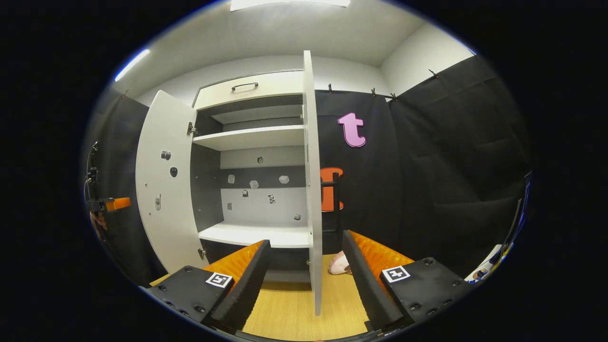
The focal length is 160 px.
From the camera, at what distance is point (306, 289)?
593mm

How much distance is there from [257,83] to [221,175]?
616 millimetres

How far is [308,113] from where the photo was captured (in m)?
0.241

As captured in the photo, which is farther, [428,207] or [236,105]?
[428,207]

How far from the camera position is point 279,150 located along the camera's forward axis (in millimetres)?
828

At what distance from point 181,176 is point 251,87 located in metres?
0.507

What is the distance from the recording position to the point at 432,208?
0.690m

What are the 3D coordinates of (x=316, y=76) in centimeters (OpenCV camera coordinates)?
(15.2, -146.7, 162.6)

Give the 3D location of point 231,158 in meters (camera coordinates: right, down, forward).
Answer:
(-0.433, -0.109, 0.823)

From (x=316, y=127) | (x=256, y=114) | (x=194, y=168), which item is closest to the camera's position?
(x=316, y=127)

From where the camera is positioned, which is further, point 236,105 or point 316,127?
point 236,105

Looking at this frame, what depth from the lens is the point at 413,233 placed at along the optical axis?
80.0 cm

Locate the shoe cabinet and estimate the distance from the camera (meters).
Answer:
[256,138], 0.592 meters

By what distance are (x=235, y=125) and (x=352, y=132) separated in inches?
30.64

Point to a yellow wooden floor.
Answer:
(289, 309)

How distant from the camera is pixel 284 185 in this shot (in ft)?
2.737

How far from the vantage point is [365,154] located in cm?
100.7

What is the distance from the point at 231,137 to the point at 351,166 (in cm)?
77.8

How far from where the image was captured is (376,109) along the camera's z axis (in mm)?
1018
